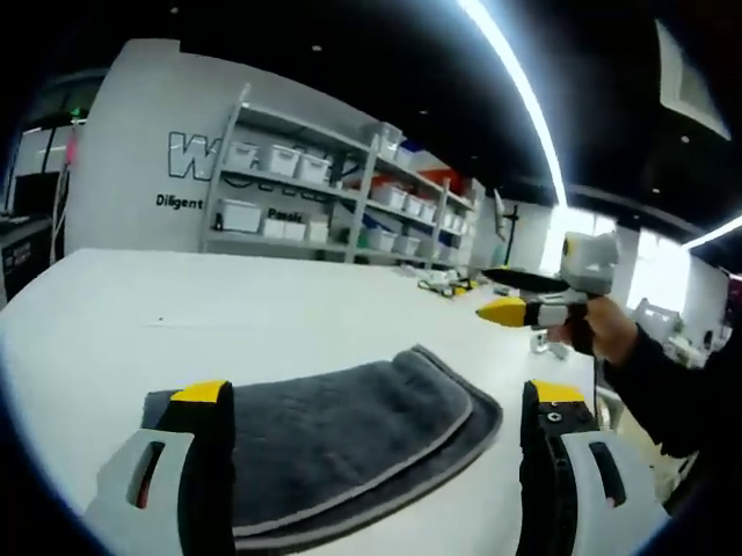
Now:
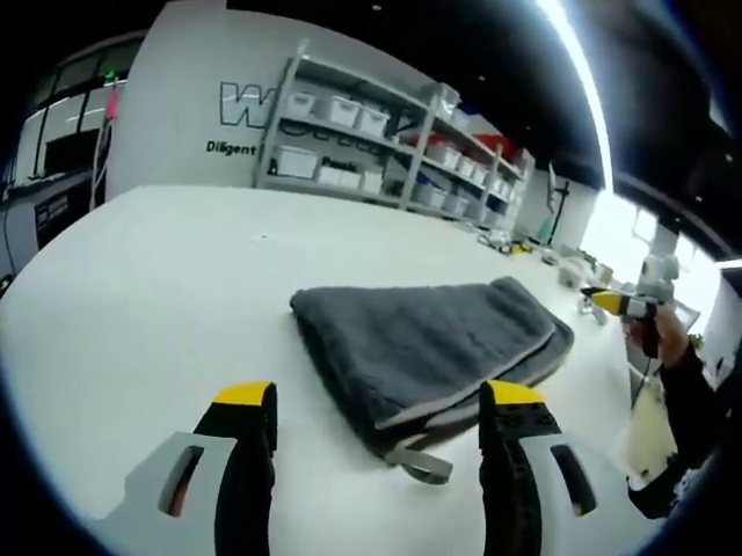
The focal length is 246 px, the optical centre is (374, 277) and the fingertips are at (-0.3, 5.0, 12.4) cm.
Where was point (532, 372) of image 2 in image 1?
[418, 484]
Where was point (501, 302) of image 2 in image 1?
[394, 391]
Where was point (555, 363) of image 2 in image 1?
[467, 457]
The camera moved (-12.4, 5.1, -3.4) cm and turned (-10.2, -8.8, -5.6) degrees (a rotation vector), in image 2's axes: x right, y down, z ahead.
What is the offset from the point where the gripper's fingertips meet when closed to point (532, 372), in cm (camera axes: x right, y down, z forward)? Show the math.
In image 1: (418, 484)
Lens distortion: too large to triangulate
Depth by eye: about 20.8 cm
Right of the camera: about 16.9 cm
Down from the camera: about 10.1 cm
From the fingertips = (right, down, depth) - fingertips = (16.9, 10.1, 20.8) - (-0.3, 5.0, 12.4) = (17.2, 5.1, 8.4) cm
Would the fingertips close on that exact spot? no
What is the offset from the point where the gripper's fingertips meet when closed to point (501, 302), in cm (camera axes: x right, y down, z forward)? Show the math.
In image 1: (394, 391)
Lens distortion: too large to triangulate
Depth by eye: about 30.5 cm
Right of the camera: about 17.4 cm
Down from the camera: about 3.5 cm
From the fingertips = (right, down, depth) - fingertips = (17.4, 3.5, 30.5) - (-0.3, 5.0, 12.4) = (17.7, -1.5, 18.1) cm
Would the fingertips close on that exact spot? no
